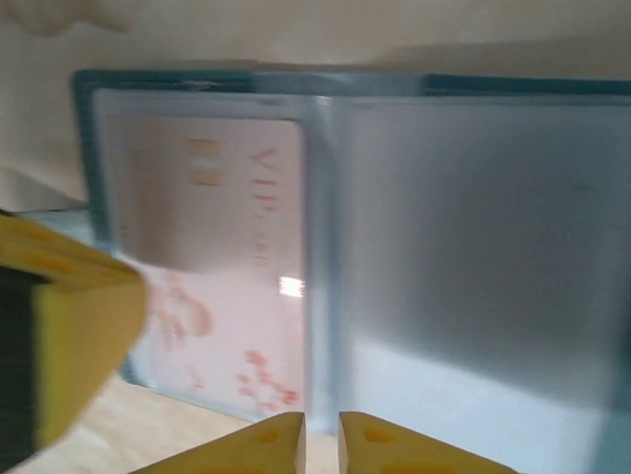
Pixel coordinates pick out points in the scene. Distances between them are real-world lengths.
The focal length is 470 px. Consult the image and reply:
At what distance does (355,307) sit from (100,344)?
63 millimetres

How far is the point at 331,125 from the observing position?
11.0cm

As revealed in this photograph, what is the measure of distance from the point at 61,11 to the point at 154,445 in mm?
151

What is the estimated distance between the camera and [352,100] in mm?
112

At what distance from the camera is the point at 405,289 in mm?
120

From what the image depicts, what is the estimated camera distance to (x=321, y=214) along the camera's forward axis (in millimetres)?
114

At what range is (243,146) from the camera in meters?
0.116

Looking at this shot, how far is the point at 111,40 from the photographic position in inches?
5.16

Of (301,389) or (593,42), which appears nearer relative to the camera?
(593,42)

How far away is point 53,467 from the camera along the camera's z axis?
0.213m

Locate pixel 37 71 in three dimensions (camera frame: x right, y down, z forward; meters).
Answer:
(-0.084, -0.050, 0.144)

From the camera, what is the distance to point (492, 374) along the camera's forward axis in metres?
0.119

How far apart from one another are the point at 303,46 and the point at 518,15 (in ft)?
0.153

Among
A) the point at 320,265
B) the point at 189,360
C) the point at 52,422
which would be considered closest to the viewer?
the point at 52,422

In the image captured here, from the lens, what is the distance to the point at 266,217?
11.9cm

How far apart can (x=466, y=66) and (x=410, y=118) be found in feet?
0.051

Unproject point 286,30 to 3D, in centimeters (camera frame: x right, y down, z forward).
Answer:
(-0.7, -4.8, 11.3)

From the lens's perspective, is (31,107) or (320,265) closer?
(320,265)

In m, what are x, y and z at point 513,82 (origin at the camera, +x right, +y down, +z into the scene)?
(0.041, -0.032, 0.098)

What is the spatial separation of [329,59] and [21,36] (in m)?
0.098

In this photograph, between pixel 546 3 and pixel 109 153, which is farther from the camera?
pixel 109 153

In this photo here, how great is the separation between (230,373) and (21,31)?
119mm

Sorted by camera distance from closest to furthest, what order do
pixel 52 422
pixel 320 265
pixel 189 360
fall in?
1. pixel 52 422
2. pixel 320 265
3. pixel 189 360
